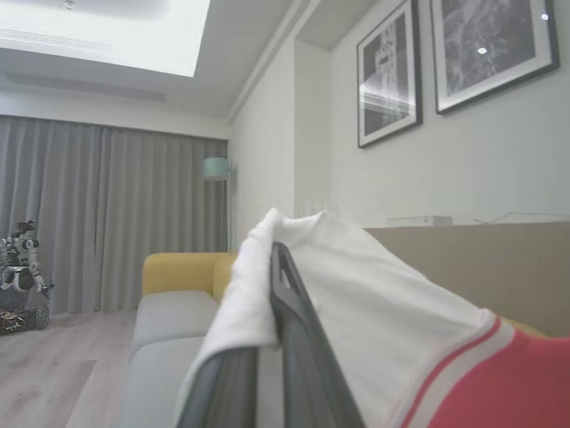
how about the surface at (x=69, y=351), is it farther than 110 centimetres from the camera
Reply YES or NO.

YES.

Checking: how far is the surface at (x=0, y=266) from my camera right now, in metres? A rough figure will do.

About 2.35 metres.

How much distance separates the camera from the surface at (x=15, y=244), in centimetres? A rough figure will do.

That's 239 centimetres.

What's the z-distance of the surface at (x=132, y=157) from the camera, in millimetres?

Approximately 3269 millimetres.

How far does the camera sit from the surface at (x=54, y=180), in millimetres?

2917 millimetres.

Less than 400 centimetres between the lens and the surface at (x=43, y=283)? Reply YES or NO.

YES.

